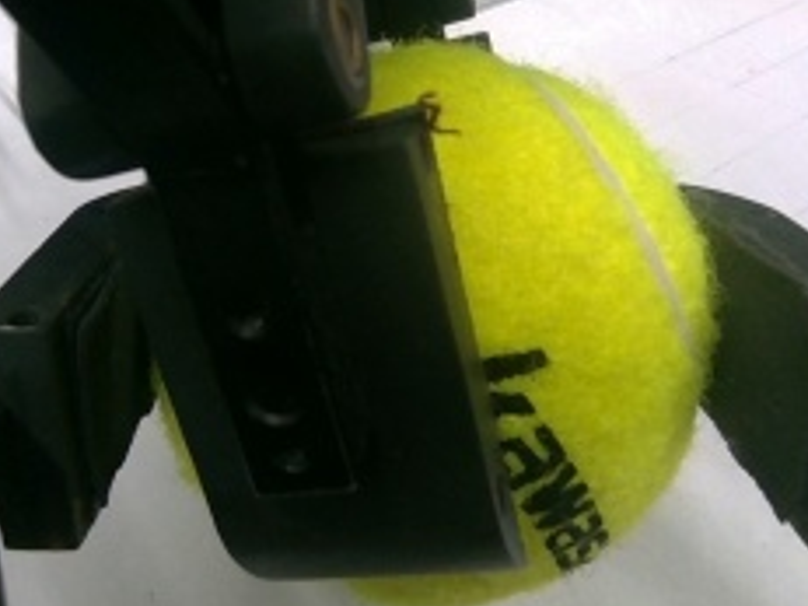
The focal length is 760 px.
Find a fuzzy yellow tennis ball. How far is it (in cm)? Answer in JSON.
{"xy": [585, 274], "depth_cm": 5.9}
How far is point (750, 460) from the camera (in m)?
0.078
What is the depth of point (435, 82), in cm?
6.6
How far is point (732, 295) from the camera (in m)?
0.082
